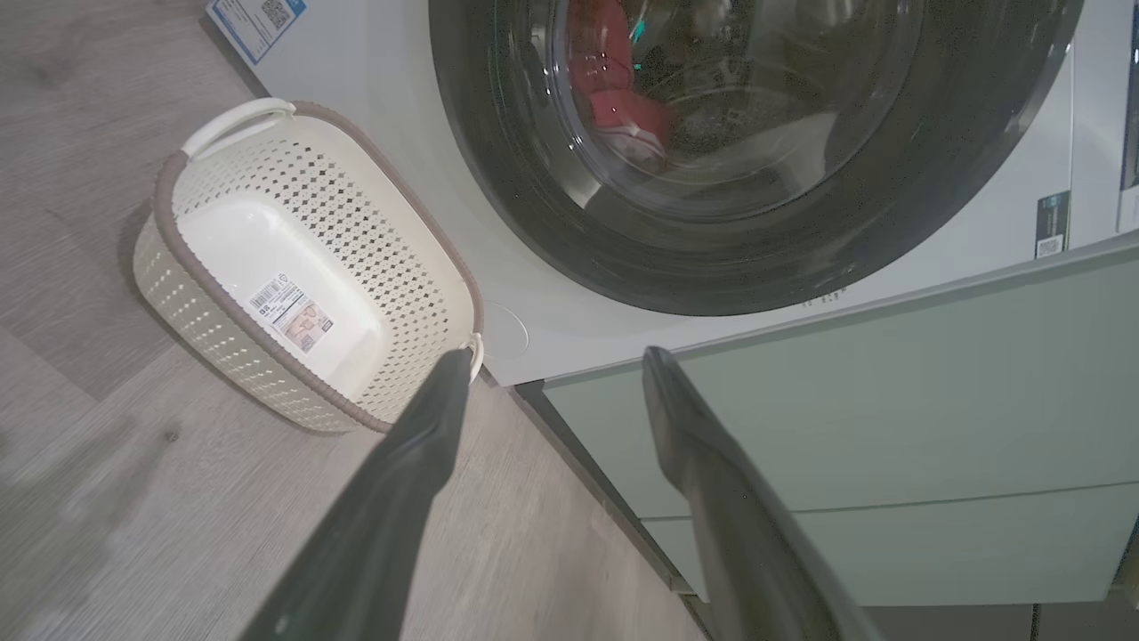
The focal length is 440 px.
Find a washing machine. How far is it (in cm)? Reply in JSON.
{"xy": [709, 172], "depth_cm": 49.8}
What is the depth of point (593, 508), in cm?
99.4
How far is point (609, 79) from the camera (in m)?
0.508
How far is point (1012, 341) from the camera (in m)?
0.488
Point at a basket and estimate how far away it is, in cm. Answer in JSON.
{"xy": [302, 274], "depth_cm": 52.8}
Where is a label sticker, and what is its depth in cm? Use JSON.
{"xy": [286, 308], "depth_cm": 50.3}
